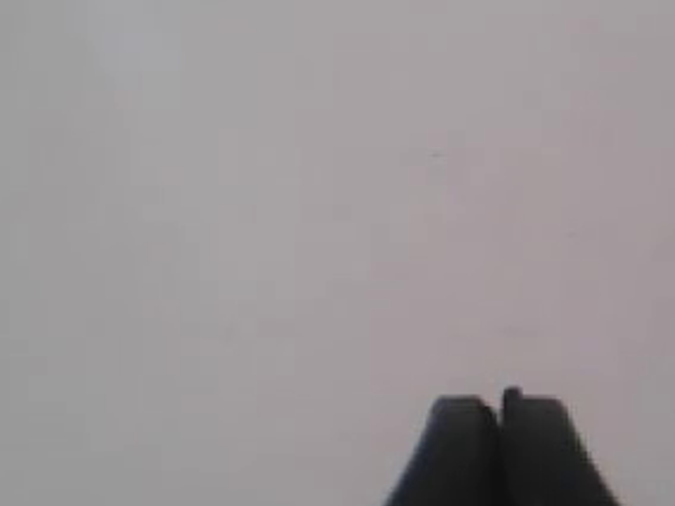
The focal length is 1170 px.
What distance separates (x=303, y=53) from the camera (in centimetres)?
36.3

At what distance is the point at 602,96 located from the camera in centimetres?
32.6

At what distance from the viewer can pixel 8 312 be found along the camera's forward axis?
1.011 feet

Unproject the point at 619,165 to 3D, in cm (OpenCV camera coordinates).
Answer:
(7.5, -2.3, 30.7)

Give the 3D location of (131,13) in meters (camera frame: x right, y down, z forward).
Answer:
(-0.067, -0.079, 0.392)

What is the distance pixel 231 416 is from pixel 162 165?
0.304ft

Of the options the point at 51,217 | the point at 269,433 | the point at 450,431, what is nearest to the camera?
the point at 450,431

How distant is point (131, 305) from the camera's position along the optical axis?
0.994 ft

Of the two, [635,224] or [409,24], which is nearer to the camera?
[635,224]

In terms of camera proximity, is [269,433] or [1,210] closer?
[269,433]

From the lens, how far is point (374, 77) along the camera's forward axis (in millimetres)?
349

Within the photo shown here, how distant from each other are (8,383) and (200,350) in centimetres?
4.5

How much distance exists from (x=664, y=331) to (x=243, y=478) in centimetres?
10.0

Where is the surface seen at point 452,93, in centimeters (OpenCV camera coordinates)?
(3.3, -4.6, 33.8)

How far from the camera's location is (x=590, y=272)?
0.283 metres

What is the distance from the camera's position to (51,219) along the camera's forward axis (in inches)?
12.95

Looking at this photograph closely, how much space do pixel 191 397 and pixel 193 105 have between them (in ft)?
0.353

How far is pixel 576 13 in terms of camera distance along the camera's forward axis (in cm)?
35.4

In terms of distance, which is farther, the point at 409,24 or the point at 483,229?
the point at 409,24

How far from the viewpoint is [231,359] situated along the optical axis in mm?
285

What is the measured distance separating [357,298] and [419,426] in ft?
0.136

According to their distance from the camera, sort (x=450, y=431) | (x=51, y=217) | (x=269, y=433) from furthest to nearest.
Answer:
(x=51, y=217), (x=269, y=433), (x=450, y=431)

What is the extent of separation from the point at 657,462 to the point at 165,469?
0.351ft
